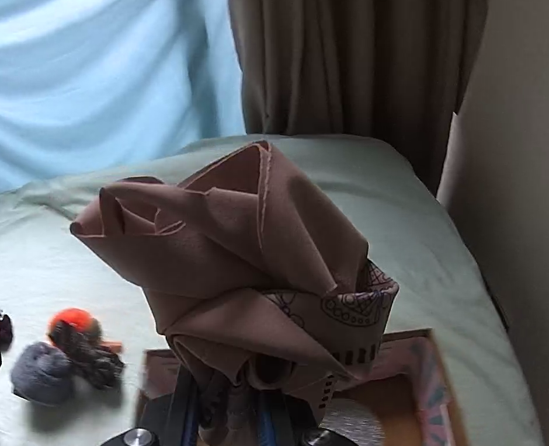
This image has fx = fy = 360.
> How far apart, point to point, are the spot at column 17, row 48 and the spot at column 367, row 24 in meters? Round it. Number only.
0.96
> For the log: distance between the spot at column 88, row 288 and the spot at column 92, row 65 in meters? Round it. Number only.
0.70
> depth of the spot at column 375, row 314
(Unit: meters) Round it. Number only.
0.09
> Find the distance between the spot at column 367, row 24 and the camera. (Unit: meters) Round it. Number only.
0.73
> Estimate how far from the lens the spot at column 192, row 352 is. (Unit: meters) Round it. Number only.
0.09
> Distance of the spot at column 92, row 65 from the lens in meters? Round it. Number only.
0.88
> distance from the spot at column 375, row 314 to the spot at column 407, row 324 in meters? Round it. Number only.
0.42
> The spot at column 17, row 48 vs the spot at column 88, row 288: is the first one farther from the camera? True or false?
True.
